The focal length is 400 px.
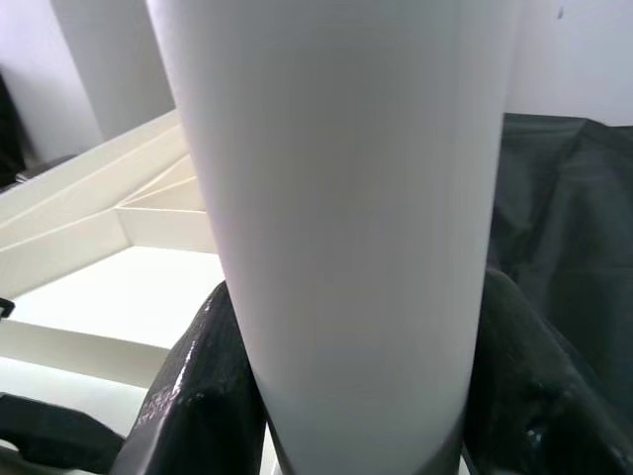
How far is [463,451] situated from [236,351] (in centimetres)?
4.1

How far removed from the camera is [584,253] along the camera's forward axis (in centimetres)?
26.2

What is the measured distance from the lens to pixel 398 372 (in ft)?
0.178

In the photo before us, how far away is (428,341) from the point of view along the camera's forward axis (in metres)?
0.054

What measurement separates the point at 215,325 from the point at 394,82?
0.148 feet

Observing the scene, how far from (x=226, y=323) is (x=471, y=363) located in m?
0.039

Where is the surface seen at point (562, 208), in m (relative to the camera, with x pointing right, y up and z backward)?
(0.187, 0.017, -0.309)

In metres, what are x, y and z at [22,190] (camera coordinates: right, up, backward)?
(-0.255, 0.034, -0.336)

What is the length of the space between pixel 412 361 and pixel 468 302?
11 millimetres

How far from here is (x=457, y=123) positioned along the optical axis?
1.91 inches

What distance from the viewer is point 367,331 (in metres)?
0.053

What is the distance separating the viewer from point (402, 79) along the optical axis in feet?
0.146

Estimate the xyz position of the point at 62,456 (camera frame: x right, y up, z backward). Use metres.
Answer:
(-0.104, -0.091, -0.158)

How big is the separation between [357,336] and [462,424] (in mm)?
27

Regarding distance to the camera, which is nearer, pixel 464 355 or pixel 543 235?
pixel 464 355

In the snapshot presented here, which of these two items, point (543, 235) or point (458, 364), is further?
point (543, 235)

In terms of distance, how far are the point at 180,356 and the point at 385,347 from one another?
0.103ft

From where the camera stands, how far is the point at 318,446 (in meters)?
0.061

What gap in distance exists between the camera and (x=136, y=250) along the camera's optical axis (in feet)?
1.022

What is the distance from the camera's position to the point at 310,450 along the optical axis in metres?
0.062

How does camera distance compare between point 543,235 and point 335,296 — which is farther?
point 543,235
